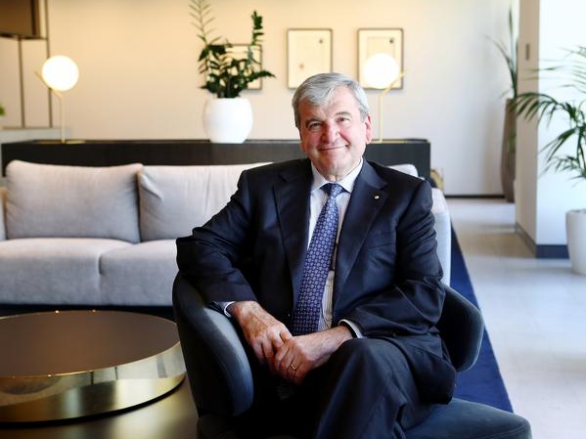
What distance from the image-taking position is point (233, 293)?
8.23ft

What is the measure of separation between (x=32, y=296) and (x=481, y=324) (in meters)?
2.96

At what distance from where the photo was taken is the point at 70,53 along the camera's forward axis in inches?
436

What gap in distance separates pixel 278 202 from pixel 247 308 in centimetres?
37

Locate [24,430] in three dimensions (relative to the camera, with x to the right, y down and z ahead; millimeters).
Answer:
(-806, 635, 2680)

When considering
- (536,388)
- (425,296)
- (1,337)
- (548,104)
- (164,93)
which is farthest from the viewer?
(164,93)

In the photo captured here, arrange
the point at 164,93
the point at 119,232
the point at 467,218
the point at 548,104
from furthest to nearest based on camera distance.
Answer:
the point at 164,93, the point at 467,218, the point at 548,104, the point at 119,232

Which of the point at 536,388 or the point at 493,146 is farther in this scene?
the point at 493,146

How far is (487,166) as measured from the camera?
1093cm

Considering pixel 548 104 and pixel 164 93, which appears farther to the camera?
pixel 164 93

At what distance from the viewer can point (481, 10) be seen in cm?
1062

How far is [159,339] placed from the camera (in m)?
3.13

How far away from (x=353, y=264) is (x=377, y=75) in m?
3.88

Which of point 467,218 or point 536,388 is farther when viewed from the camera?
point 467,218

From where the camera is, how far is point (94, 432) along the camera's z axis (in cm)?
264

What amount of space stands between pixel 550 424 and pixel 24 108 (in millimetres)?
9301

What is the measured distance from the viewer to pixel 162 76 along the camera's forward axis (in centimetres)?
1107

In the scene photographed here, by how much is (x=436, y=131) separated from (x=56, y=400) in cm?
872

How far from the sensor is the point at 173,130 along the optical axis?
1118 cm

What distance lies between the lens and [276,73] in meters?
10.9

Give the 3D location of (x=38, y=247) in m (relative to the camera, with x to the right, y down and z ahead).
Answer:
(-1.38, 0.15, 4.84)

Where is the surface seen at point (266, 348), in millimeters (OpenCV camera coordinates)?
(-70, 344, 2374)

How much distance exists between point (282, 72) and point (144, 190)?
6108 mm
